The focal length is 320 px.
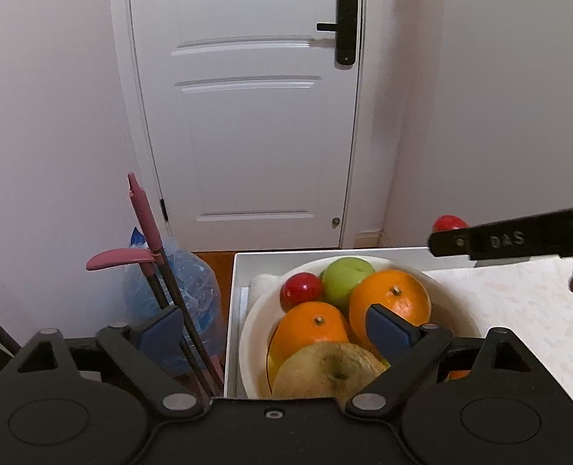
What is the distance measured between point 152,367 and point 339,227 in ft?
4.46

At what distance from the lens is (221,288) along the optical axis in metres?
1.30

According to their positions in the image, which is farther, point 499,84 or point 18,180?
point 499,84

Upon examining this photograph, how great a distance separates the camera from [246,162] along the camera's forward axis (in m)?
1.18

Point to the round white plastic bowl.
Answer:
[251, 328]

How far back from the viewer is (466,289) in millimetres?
312

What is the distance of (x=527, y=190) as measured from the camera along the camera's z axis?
1.705ft

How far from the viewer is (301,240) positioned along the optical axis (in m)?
1.44

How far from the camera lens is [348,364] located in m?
0.17

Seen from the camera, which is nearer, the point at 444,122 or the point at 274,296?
the point at 274,296

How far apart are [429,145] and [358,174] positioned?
0.35 meters

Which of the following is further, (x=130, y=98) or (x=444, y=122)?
(x=130, y=98)

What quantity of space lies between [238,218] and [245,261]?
105.5 centimetres

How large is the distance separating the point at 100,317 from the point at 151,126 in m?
0.68

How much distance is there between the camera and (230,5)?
821mm

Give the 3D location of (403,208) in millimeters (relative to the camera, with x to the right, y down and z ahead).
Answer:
(453, -94, 1194)

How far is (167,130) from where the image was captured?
3.492 feet

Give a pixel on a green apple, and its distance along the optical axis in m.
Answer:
[347,277], 0.259 m

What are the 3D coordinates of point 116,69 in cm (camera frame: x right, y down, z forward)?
(-56.6, -55.4, 87.5)
